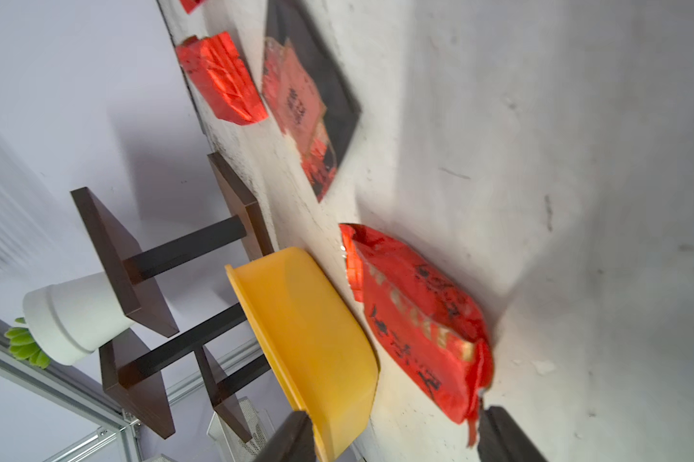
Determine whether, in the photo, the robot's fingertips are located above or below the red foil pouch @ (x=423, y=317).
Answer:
below
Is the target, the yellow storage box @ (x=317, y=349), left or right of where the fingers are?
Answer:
left
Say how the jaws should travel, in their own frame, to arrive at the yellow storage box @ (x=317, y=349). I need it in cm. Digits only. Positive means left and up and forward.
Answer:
(5.4, -7.5, 10.7)
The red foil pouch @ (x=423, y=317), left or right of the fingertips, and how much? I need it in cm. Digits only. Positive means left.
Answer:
-1.0
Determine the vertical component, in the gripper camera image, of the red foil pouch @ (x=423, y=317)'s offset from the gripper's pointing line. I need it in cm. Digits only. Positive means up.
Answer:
1.0
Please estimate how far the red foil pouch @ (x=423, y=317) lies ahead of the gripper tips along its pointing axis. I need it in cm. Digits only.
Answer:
3.4
